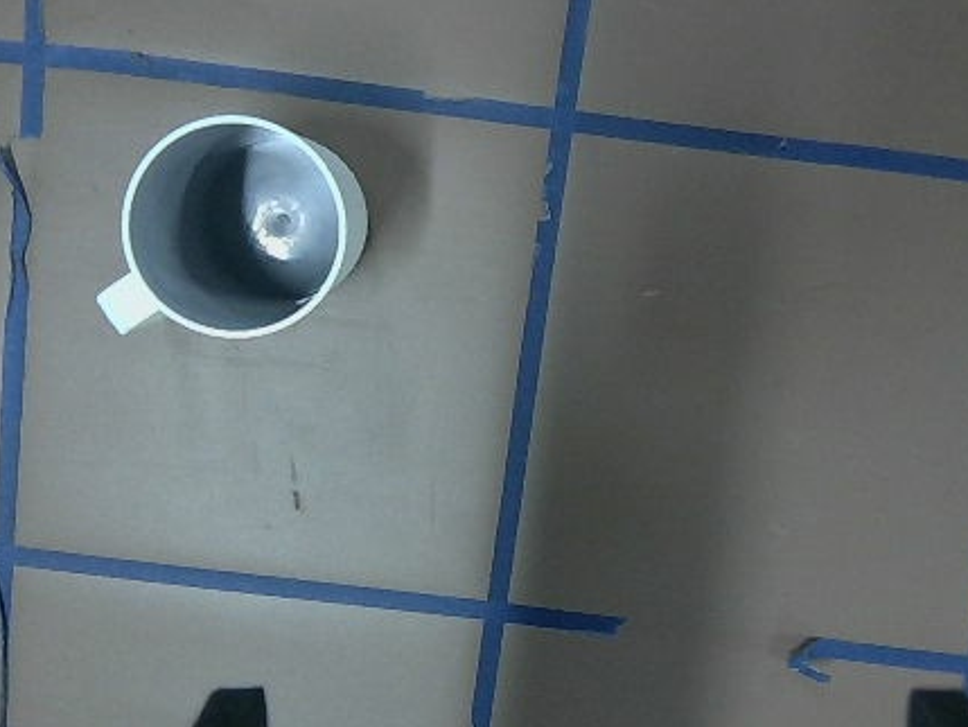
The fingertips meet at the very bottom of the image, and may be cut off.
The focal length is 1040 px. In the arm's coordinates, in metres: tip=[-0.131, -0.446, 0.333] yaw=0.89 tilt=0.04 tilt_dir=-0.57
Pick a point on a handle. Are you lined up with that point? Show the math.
Handle: at (122, 314)
Where the gripper would land: (521, 358)
Error right in the picture ≈ -0.182 m
Error up in the picture ≈ 0.023 m
Picture right, in the arm's axes = (cos(yaw), sin(yaw)) = (cos(0.89), sin(0.89)) = (0.629, 0.777)
Picture up, in the arm's axes = (-sin(yaw), cos(yaw)) = (-0.777, 0.629)
Move = error right × picture right + error up × picture up = -0.182 × (0.629, 0.777) + 0.023 × (-0.777, 0.629) = (-0.132, -0.127) m
New position = tip + move = (-0.131, -0.446) + (-0.132, -0.127) = (-0.263, -0.573) m
Length of the move = √((-0.132)² + (-0.127)²) = 0.183 m
Lined up (within 0.02 m)? 0.183 ≥ 0.02, so no
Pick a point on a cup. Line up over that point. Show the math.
Cup: at (244, 217)
Where the gripper would land: (521, 358)
Error right in the picture ≈ -0.128 m
Error up in the picture ≈ 0.067 m
Picture right, in the arm's axes = (cos(yaw), sin(yaw)) = (cos(0.89), sin(0.89)) = (0.629, 0.777)
Picture up, in the arm's axes = (-sin(yaw), cos(yaw)) = (-0.777, 0.629)
Move = error right × picture right + error up × picture up = -0.128 × (0.629, 0.777) + 0.067 × (-0.777, 0.629) = (-0.133, -0.057) m
New position = tip + move = (-0.131, -0.446) + (-0.133, -0.057) = (-0.264, -0.503) m
Length of the move = √((-0.133)² + (-0.057)²) = 0.145 m
Lined up to begin with (within 0.02 m)? 0.145 ≥ 0.02, so no
